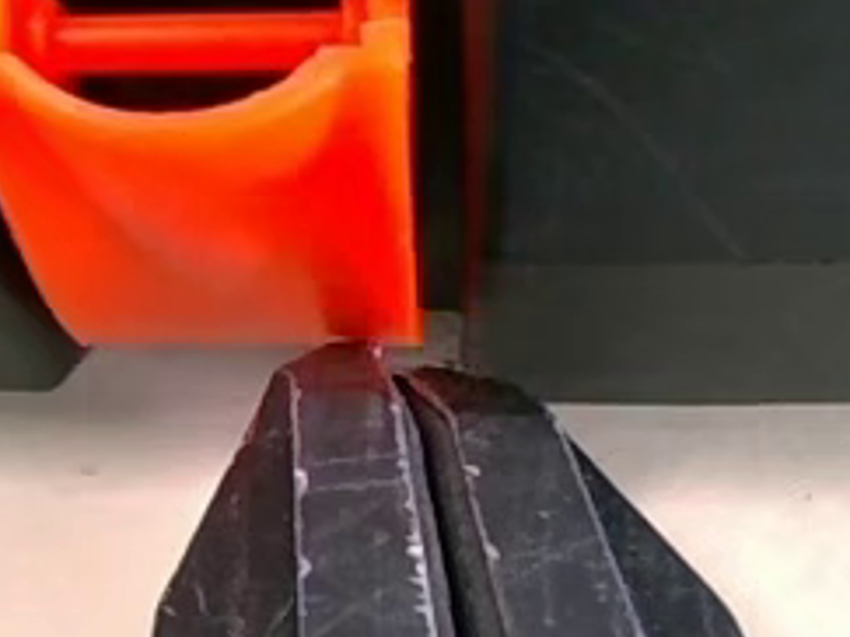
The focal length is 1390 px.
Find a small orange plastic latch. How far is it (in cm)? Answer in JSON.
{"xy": [204, 173], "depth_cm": 7.3}
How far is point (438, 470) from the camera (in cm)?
8.0
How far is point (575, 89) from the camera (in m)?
0.075
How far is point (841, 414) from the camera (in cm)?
11.8
